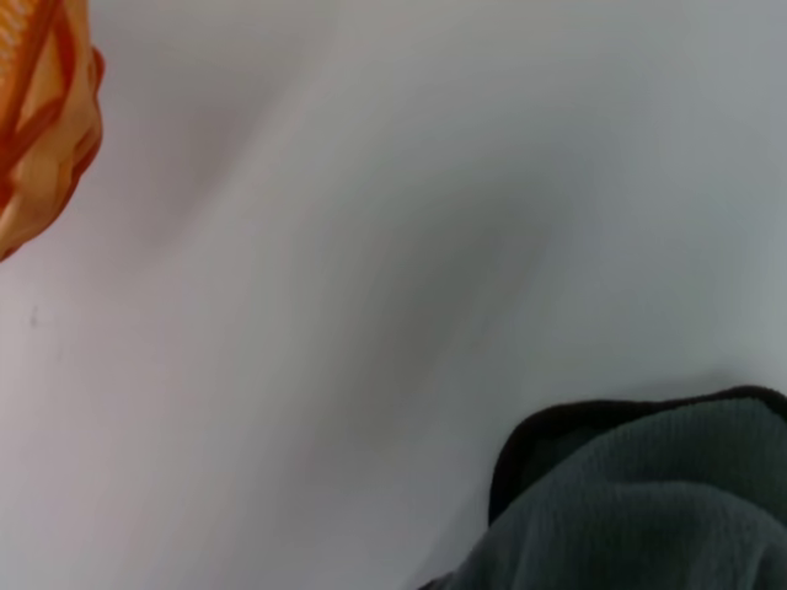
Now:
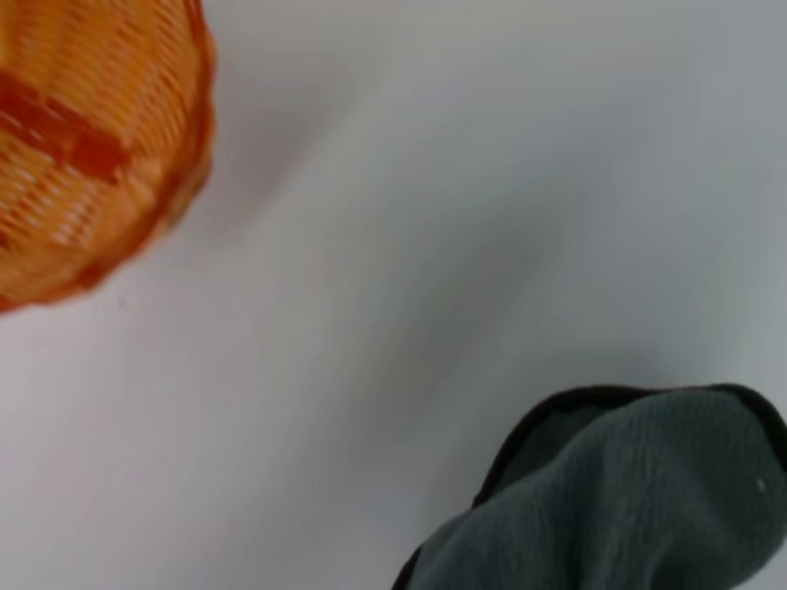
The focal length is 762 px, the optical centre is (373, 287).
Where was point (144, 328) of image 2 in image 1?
[60, 360]
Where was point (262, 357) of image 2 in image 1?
[208, 382]
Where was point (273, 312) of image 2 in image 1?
[217, 327]
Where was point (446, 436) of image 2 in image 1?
[440, 460]
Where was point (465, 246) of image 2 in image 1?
[443, 226]
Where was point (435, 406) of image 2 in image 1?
[424, 423]
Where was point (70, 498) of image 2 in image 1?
out of view
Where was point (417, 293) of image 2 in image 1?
[390, 288]
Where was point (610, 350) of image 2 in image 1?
[629, 338]
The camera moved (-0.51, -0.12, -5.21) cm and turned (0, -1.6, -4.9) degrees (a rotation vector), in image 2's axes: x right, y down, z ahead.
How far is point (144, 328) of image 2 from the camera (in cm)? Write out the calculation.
Match in image 1: (60, 360)
Lens distortion: small
With the camera's turn undone = (60, 360) rotated by (0, 1.6, 4.9) degrees = (80, 333)
Disparity in x = 80 - 144 = -64 px
Pixels from centre = 80 - 373 = -293 px
Depth = (focal length * move right - pixels from centre * move ahead) / disparity = (762 * (-0.51) - (-293) * (-5.21)) / (-64) = (-388.62 - 1526.53) / (-64) = -1915.15 / (-64) = 29.9 cm
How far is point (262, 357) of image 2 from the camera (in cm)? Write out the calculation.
Match in image 1: (208, 382)
Lens distortion: small
With the camera's turn undone = (208, 382) rotated by (0, 1.6, 4.9) degrees = (223, 368)
Disparity in x = 223 - 262 = -39 px
Pixels from centre = 223 - 373 = -150 px
Depth = (focal length * move right - pixels from centre * move ahead) / disparity = (762 * (-0.51) - (-150) * (-5.21)) / (-39) = (-388.62 - 781.5) / (-39) = -1170.12 / (-39) = 30.0 cm
